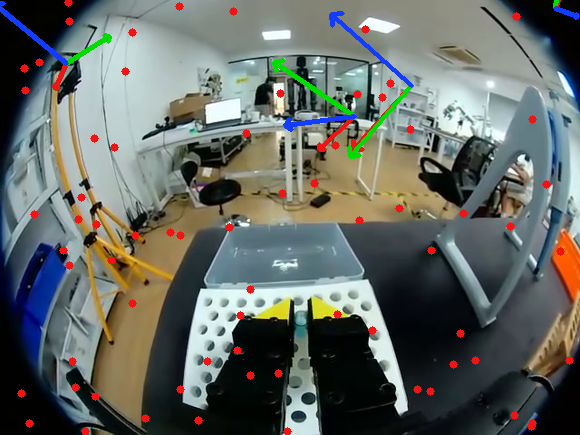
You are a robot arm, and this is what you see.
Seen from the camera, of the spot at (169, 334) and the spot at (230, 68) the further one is the spot at (230, 68).
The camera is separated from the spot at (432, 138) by 3.523 m.
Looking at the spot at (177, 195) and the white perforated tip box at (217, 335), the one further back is the spot at (177, 195).
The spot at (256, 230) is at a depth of 0.226 m.
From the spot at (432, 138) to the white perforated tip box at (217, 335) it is 5.264 m.
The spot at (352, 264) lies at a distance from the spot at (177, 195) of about 2.476 m.
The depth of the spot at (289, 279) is 0.195 m.
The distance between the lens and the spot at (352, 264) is 0.170 m.
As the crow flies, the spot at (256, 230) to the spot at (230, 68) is 5.999 m.
